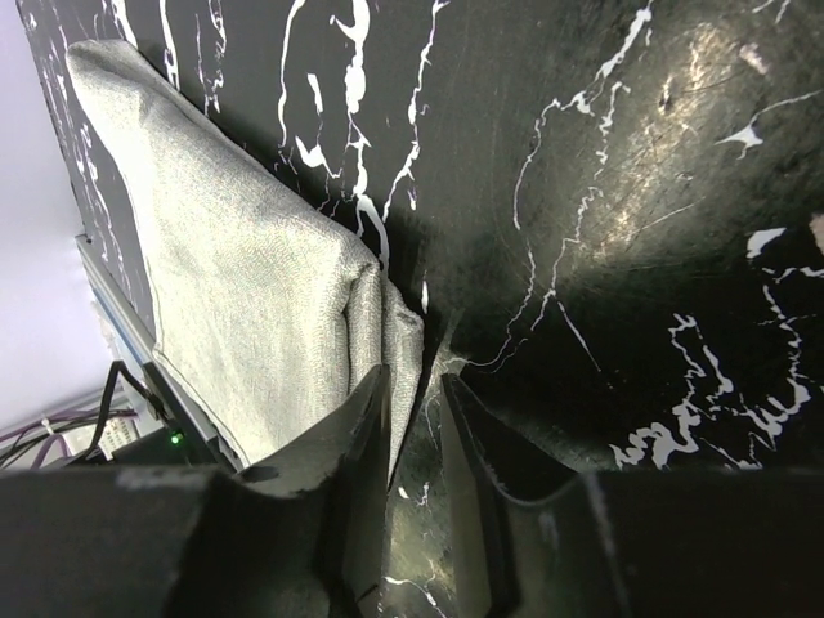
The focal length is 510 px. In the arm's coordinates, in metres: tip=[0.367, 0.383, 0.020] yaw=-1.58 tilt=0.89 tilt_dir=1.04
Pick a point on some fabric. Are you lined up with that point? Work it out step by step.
Fabric: pixel (278, 309)
Spot straight below the gripper: (430, 369)
Gap right in the picture ≈ -0.077 m
Gap up in the picture ≈ -0.004 m
Picture right, in the arm's axes = (cos(yaw), sin(yaw)) = (cos(-1.58), sin(-1.58)) = (-0.009, -1.000)
Picture up, in the arm's axes = (-sin(yaw), cos(yaw)) = (1.000, -0.009)
Move = gap right × picture right + gap up × picture up = -0.077 × (-0.009, -1.000) + (-0.004) × (1.000, -0.009) = (-0.003, 0.077) m
Goal = tip + move = (0.367, 0.383) + (-0.003, 0.077) = (0.364, 0.460) m
Distance to move = √((-0.003)² + 0.077²) = 0.077 m
Lined up (within 0.02 m)? 0.077 ≥ 0.02, so no
